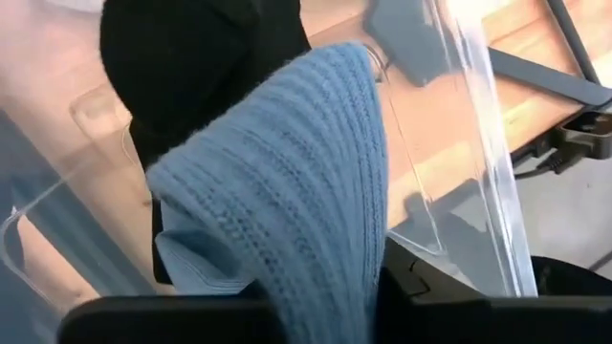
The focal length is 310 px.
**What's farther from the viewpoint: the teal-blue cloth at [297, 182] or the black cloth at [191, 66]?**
the black cloth

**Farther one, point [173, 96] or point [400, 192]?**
point [400, 192]

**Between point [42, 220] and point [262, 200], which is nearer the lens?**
point [262, 200]

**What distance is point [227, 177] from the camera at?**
6.1 centimeters

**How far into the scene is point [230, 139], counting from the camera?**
6.5 centimeters

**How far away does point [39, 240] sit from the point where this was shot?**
21.7 centimeters

